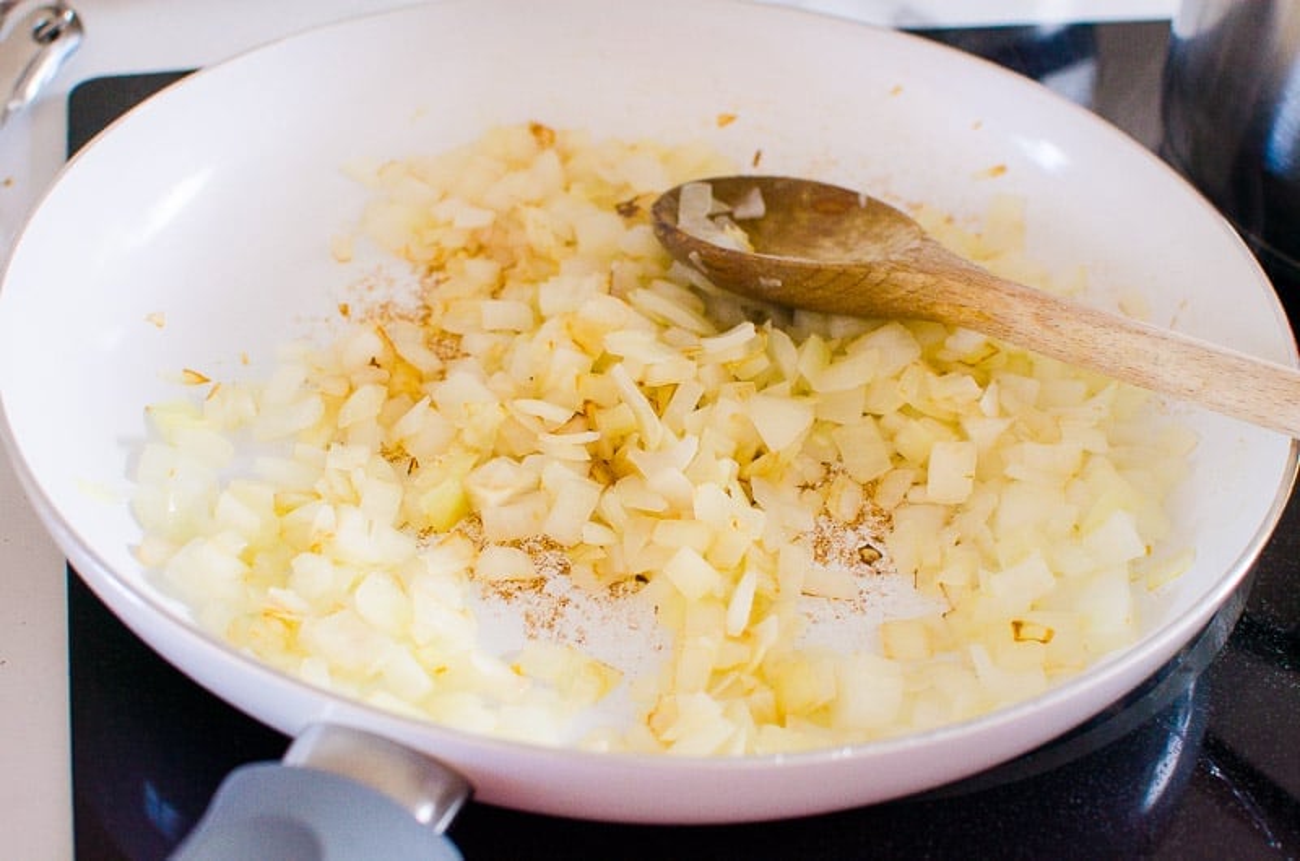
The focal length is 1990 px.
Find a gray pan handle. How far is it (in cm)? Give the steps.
Pixel: (332, 803)
Opposite edges: (195, 826), (468, 790)
Apparent size = √((468 - 195)² + (826 - 790)²) = 275 px
Actual size ≈ 4.8 cm
Distance from the camera = focal length × actual size / apparent size = 1990 × 4.8 / 275 = 34.7 cm
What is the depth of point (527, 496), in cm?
45.2
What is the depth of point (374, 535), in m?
0.436
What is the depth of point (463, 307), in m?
0.506
